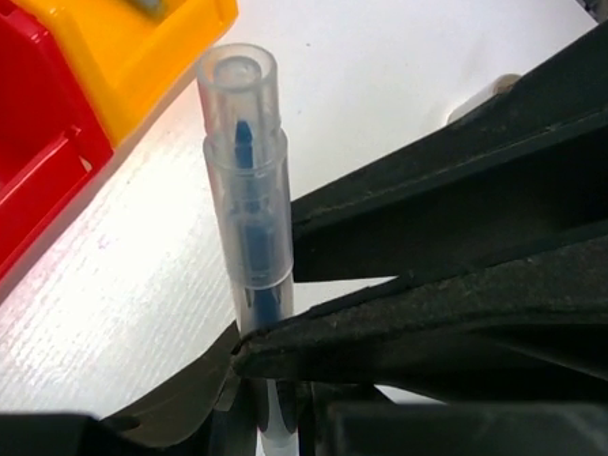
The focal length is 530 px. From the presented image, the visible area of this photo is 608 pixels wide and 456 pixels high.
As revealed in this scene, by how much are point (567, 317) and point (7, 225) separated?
207 mm

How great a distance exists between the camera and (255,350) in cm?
8.2

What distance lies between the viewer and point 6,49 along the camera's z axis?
0.208 m

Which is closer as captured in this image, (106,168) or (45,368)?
(45,368)

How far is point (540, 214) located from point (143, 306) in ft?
0.702

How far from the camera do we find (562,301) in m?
0.063

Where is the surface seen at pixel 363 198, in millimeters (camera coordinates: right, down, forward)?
(9, -4, 82)

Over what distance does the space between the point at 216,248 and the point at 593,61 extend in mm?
235

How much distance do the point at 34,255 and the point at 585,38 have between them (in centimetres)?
24.0

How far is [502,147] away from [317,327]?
3.6cm

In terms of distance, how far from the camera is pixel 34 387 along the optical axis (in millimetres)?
226

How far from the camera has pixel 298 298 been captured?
306 mm

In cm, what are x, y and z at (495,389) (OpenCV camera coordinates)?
(3.3, 2.8, 9.1)

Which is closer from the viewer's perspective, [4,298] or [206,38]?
[4,298]

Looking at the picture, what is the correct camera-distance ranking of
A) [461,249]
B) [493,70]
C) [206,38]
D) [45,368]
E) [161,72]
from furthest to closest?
[493,70], [206,38], [161,72], [45,368], [461,249]

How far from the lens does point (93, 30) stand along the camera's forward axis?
29.7 centimetres

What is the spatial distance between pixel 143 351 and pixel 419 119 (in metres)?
0.262

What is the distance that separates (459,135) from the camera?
0.259 ft

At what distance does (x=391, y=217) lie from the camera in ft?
0.270

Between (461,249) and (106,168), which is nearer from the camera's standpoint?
(461,249)

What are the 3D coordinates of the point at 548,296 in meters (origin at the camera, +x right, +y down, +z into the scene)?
(0.030, 0.008, 0.064)

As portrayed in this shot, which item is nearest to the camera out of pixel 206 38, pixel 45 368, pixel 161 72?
pixel 45 368

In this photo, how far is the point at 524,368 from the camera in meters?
0.088
